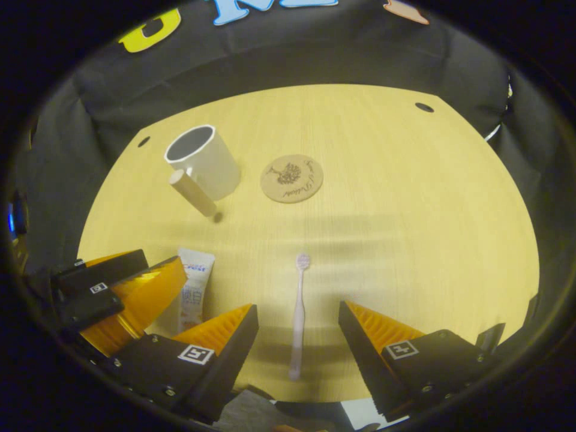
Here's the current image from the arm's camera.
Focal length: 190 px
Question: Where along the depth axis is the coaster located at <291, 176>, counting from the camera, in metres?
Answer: 0.273 m

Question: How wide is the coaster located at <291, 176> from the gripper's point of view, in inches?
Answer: 3.6 in

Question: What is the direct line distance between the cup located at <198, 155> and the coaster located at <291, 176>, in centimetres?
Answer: 13.6 cm

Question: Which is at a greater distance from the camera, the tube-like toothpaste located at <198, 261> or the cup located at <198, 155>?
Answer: the tube-like toothpaste

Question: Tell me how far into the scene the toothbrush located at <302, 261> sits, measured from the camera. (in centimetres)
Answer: 21.7 cm

